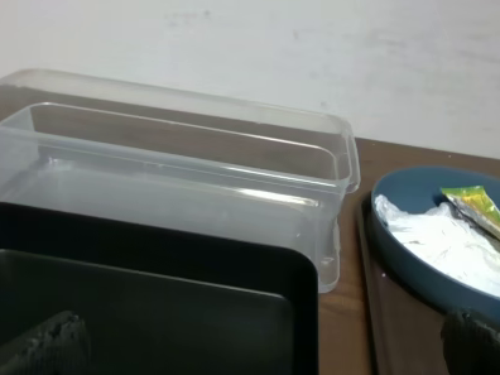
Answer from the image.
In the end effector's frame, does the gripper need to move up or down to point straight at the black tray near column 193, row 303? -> down
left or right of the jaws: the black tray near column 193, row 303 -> left
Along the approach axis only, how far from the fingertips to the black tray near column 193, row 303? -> 16.8 centimeters
